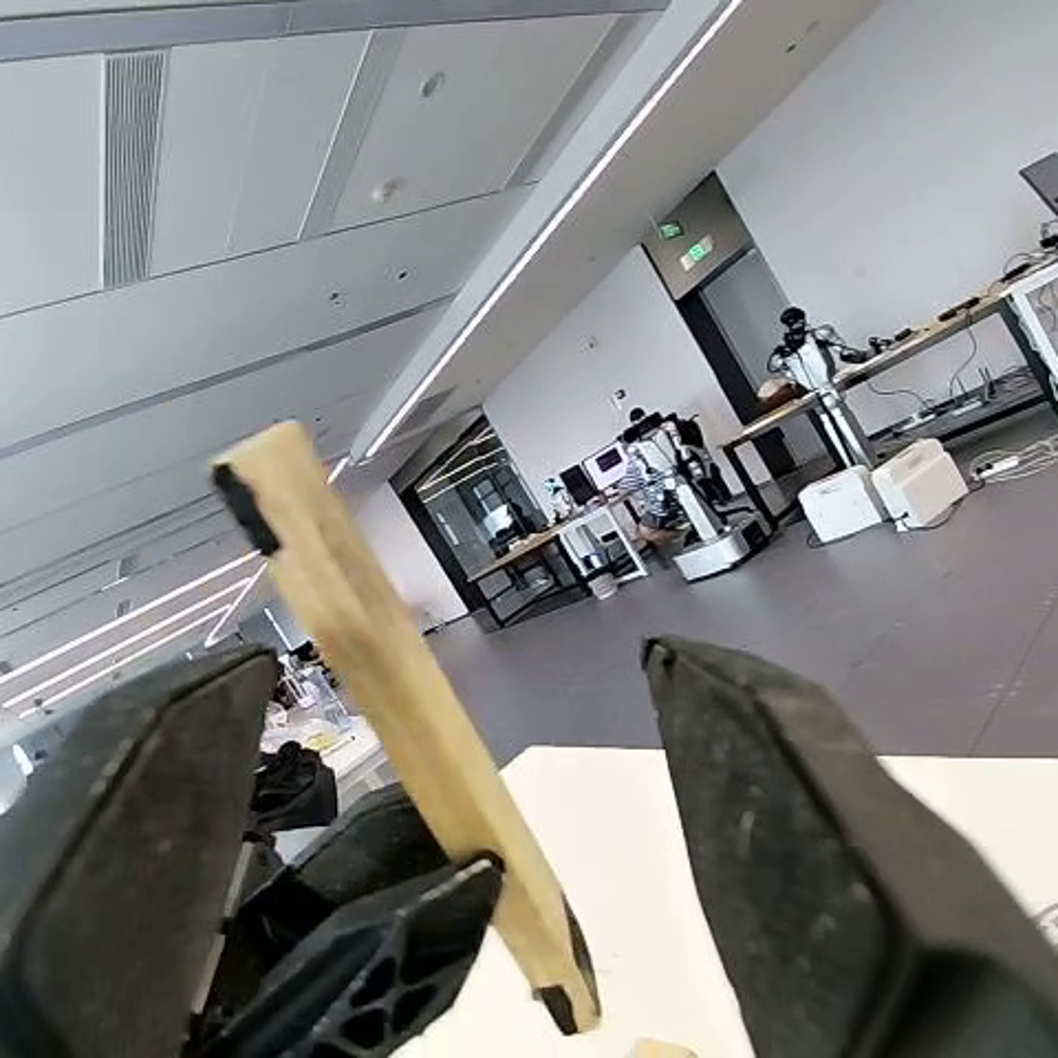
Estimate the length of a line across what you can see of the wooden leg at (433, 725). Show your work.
Physical size ≈ 1.6 cm
Endpoints: (388, 752), (460, 710)
Size in pixels = sqrt((460 - 388)^2 + (752 - 710)^2) = 83 px
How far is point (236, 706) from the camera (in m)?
0.084
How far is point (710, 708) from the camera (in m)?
0.077
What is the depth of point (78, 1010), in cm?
5.5
